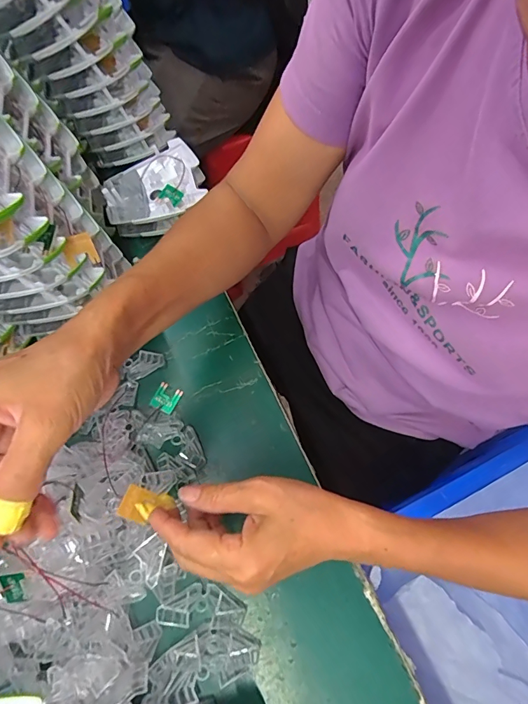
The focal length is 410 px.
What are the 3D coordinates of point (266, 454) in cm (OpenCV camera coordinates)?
(0.3, 9.4, 37.5)

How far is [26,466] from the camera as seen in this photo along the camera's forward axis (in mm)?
196

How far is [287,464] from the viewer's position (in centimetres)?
37.1

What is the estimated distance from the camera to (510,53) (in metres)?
0.179

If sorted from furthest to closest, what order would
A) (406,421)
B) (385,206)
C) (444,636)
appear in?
1. (444,636)
2. (406,421)
3. (385,206)

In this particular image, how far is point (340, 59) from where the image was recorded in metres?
0.252

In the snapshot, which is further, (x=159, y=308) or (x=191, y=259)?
(x=191, y=259)

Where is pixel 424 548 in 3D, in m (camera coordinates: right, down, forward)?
(0.106, 0.130, 0.271)

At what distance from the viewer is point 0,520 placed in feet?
0.655

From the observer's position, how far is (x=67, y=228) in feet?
1.140

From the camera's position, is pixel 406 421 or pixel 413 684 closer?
pixel 413 684

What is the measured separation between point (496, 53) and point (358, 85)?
0.298 ft

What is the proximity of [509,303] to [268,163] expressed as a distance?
0.204m

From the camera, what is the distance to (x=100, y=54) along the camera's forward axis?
15.06 inches

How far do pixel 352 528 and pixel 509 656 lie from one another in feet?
1.869

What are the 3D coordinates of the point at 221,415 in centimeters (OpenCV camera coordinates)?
(-4.1, 6.0, 38.8)

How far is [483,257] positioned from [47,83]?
433 millimetres

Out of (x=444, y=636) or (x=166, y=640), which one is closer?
(x=166, y=640)

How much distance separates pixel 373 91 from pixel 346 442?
452 mm

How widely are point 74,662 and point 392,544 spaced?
235mm

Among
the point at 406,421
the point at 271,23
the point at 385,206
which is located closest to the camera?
the point at 385,206

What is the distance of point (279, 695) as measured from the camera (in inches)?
12.00

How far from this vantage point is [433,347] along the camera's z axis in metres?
0.326
